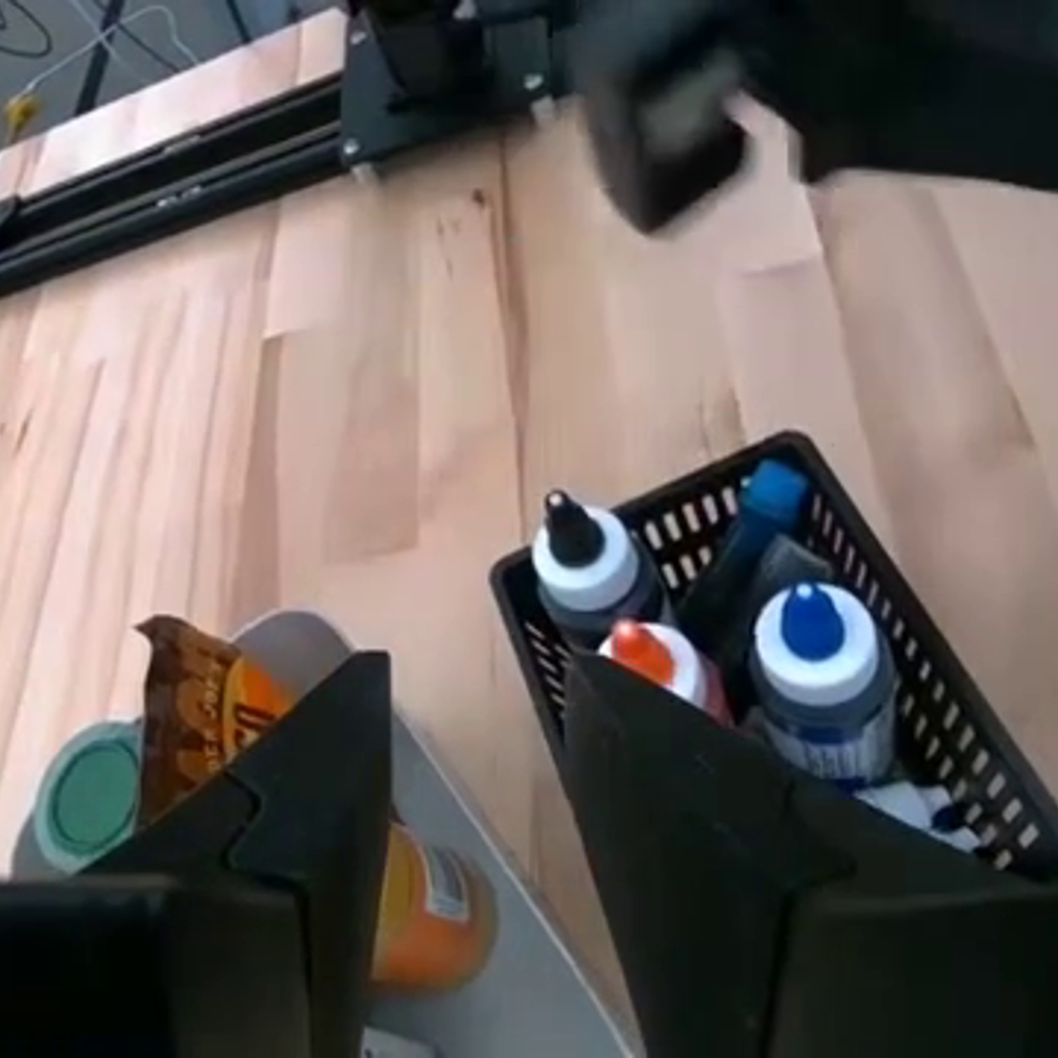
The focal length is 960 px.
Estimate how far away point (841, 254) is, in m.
0.398
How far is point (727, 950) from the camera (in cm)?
6.7
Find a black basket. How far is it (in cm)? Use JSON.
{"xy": [959, 753], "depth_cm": 25.1}
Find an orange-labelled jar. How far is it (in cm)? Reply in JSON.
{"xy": [436, 924], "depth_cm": 28.0}
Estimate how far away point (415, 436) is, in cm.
44.4
